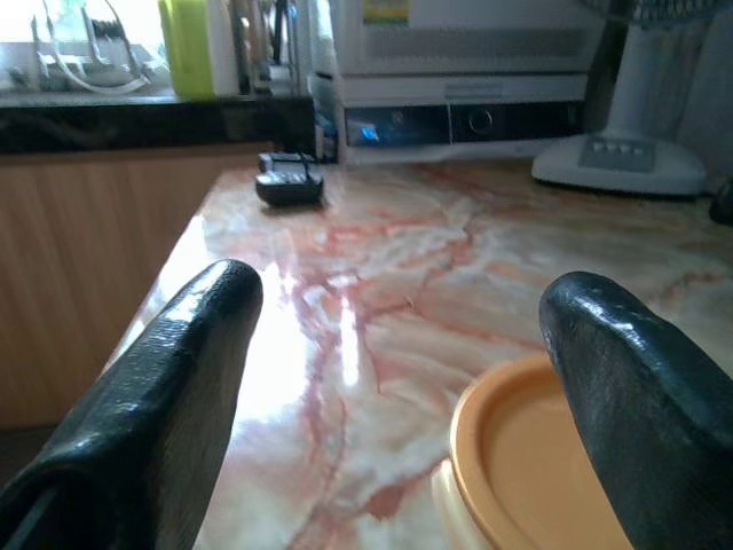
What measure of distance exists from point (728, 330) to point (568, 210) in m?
0.287

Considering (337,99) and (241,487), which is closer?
(241,487)

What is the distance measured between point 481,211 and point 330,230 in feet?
0.645

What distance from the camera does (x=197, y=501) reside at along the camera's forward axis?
0.072 m

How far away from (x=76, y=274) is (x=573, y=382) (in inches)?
45.43

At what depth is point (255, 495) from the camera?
8.19 inches

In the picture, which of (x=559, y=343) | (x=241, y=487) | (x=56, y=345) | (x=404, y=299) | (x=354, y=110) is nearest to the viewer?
(x=559, y=343)

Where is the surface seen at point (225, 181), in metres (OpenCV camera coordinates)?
(-0.226, -0.147, 0.736)

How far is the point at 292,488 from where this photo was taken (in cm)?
21.2

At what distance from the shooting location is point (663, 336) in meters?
0.073

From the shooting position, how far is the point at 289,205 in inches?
23.89

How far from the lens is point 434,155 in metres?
0.900

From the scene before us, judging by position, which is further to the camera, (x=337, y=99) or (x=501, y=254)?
(x=337, y=99)

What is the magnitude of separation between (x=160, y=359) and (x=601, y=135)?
816 mm

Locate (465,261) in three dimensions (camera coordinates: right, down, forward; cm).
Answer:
(9.4, -1.2, 44.4)

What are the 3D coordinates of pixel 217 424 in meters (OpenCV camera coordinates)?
(-0.025, 0.025, 0.078)

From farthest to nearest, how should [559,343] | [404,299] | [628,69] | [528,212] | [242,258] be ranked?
[628,69] > [528,212] > [242,258] > [404,299] > [559,343]

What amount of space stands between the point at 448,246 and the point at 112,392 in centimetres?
43.5

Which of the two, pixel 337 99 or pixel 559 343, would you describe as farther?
pixel 337 99

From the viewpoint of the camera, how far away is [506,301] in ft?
1.216

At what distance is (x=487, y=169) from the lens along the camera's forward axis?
78.0cm

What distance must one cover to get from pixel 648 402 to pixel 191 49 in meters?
1.076

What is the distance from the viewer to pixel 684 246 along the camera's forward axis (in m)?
0.467
